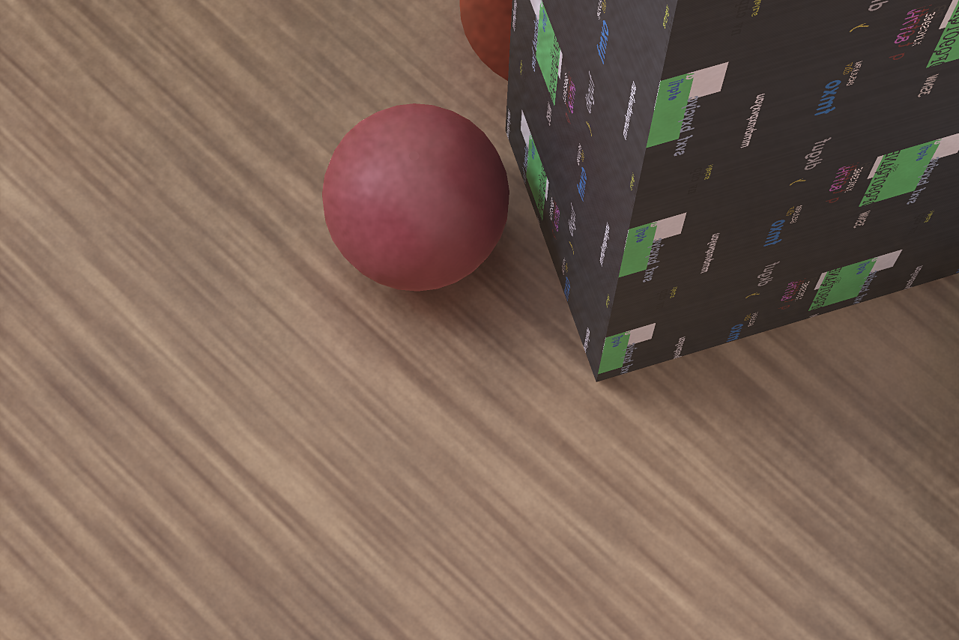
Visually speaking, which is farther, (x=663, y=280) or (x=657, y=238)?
(x=663, y=280)

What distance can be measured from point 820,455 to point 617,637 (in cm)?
5.9

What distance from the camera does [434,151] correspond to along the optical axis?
1.243 ft

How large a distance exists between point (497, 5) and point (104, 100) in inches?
3.73

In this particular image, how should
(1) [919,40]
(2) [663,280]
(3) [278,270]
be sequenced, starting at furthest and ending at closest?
1. (3) [278,270]
2. (2) [663,280]
3. (1) [919,40]

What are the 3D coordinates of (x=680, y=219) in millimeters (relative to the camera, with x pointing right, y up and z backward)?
(36, 18, -330)

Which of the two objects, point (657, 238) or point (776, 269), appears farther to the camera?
point (776, 269)

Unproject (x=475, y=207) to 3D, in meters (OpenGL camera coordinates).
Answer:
(-0.001, 0.023, -0.381)

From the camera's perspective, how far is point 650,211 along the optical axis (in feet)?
1.055

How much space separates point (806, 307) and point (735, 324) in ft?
0.056

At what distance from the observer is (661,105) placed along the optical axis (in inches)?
11.15

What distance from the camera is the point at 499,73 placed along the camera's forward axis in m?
0.429

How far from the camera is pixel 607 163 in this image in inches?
12.88

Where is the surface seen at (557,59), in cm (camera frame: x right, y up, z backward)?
(1.4, 4.8, -34.4)

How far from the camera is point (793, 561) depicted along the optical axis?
0.389 metres

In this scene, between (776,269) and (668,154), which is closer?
(668,154)

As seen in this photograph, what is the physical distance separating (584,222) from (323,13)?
0.346 feet

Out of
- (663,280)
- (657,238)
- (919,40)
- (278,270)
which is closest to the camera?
(919,40)

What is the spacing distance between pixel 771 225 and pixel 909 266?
0.063m

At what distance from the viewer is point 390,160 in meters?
0.378

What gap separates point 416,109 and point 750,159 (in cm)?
9.5

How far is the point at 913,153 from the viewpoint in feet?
1.101

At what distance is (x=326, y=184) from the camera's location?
38.9 centimetres
